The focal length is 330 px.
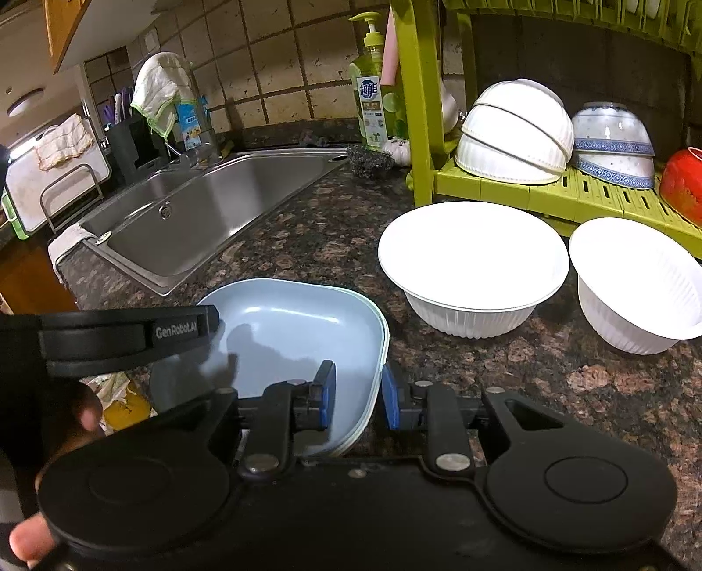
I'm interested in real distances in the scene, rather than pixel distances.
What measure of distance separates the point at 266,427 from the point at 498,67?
0.568 m

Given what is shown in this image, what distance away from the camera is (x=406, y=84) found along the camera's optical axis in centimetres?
24.5

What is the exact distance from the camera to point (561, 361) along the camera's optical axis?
0.606ft

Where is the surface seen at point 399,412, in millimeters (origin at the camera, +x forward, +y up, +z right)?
(90, -36, 12)

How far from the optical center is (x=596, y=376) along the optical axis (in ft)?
0.553

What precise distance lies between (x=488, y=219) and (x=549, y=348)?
0.352ft

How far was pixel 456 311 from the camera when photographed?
16.7 centimetres

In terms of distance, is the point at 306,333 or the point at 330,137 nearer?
the point at 306,333

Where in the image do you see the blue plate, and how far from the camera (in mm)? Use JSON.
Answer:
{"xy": [303, 334], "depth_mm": 188}

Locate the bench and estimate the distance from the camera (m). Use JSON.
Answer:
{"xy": [549, 382], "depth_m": 0.175}

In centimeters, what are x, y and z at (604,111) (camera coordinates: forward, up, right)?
(24.3, 19.3, 26.7)

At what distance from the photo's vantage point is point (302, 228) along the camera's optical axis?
374 millimetres

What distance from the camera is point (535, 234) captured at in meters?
0.209

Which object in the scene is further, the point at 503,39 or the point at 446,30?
the point at 446,30

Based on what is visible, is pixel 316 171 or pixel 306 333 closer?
pixel 306 333

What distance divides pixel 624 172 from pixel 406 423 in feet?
1.142

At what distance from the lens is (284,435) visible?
6.4 centimetres

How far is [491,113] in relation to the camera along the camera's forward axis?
0.257 meters

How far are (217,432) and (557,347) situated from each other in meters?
0.212
